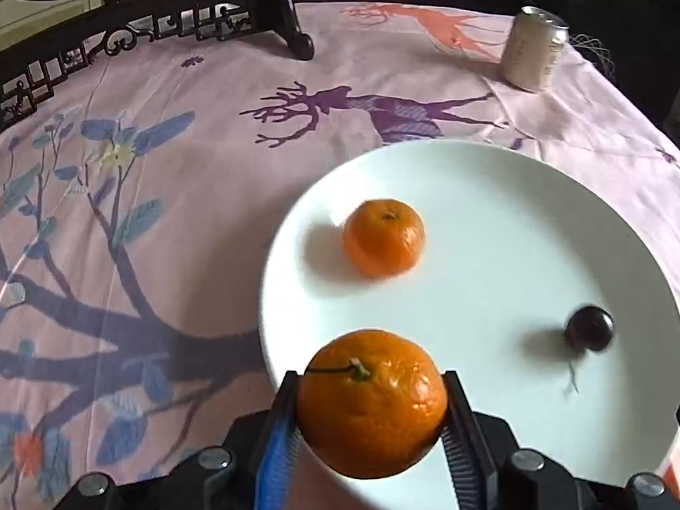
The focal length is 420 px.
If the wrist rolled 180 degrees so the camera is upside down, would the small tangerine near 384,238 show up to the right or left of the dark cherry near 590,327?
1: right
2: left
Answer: 1: right
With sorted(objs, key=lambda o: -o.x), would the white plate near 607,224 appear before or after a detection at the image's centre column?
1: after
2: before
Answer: 2: before
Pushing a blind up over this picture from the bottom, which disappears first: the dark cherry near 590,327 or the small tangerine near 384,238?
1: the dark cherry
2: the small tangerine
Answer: 1: the dark cherry
